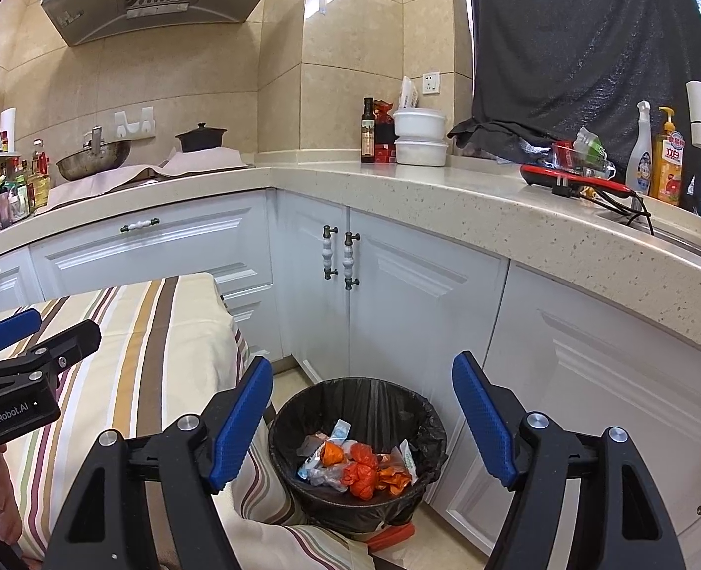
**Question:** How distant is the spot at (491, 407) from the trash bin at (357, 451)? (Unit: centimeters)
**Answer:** About 43.7 cm.

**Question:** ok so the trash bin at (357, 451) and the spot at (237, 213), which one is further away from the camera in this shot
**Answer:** The spot at (237, 213).

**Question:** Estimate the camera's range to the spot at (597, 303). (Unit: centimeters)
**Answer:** About 23.4 cm.

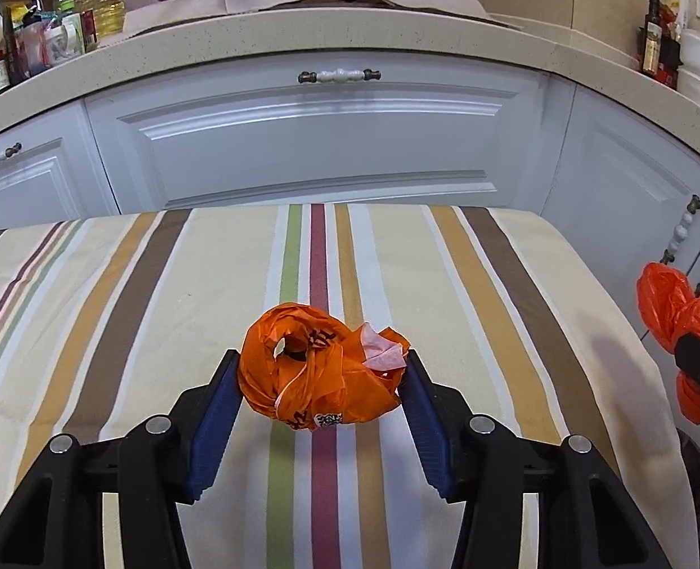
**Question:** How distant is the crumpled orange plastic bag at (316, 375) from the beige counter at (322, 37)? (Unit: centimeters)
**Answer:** About 45.5 cm.

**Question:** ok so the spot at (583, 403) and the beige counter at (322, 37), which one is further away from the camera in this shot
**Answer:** The beige counter at (322, 37).

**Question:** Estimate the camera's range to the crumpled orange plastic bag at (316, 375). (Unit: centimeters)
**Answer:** About 10.1 cm.

